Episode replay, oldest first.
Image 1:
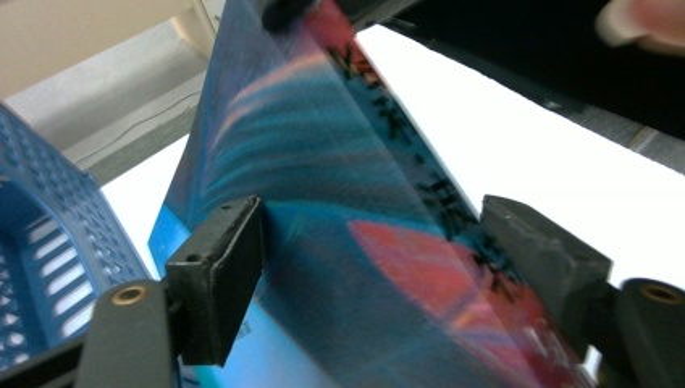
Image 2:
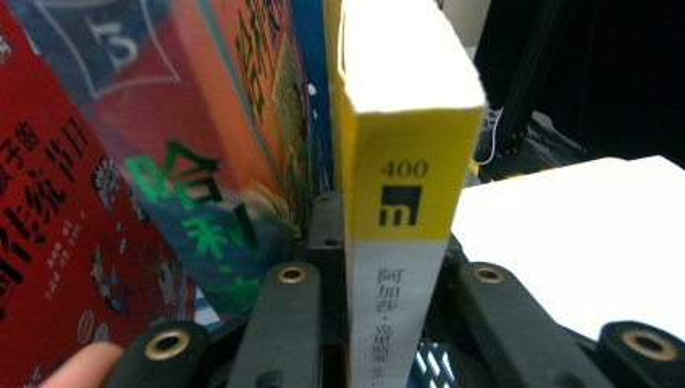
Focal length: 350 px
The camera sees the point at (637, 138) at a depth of 1.057 m.
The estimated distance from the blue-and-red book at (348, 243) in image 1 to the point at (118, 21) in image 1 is 1.621 m.
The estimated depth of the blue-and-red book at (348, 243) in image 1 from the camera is 0.066 m.
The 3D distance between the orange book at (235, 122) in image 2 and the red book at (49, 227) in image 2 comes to 0.112 m.
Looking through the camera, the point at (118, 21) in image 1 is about 1.294 m away.
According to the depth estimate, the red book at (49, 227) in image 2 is 0.125 m from the camera.
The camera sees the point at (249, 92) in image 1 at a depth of 0.077 m.
